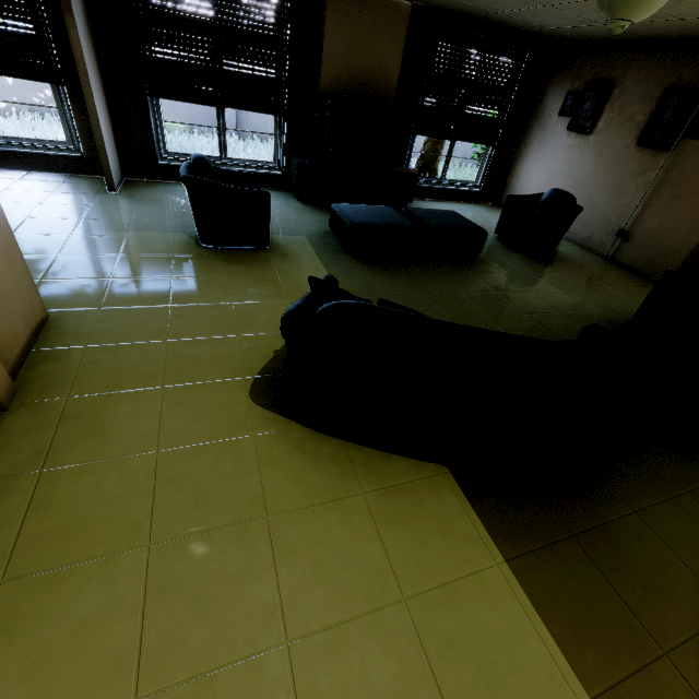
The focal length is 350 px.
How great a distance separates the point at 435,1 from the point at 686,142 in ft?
13.2

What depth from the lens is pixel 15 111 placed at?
9031 millimetres

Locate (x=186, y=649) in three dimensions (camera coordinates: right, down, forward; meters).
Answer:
(-0.59, 1.09, 1.27)

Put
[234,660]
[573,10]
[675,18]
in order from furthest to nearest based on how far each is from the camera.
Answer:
[573,10]
[675,18]
[234,660]

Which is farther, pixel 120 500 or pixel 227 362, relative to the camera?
pixel 227 362

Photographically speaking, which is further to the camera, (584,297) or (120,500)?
(584,297)

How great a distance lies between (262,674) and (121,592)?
630mm

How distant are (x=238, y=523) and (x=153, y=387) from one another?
3.58 ft

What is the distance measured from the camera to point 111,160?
4.83m

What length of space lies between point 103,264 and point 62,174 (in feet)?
10.7

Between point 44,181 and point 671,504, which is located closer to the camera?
point 671,504

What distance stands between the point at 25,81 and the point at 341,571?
1330 centimetres

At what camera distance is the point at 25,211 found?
3.99 metres

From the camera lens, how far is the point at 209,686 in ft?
3.94

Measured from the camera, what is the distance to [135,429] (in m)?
1.95

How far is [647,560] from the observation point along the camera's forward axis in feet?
5.88

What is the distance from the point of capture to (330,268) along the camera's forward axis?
4000mm

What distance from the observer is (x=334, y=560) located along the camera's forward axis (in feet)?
5.16

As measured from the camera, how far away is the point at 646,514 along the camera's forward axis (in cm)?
201

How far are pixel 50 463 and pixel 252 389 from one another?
1070 millimetres

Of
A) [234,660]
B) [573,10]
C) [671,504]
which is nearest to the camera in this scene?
[234,660]

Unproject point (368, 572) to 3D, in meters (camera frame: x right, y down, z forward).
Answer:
(0.09, 0.99, 1.55)

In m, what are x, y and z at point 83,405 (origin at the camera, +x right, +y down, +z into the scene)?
(-1.54, 0.33, 2.03)
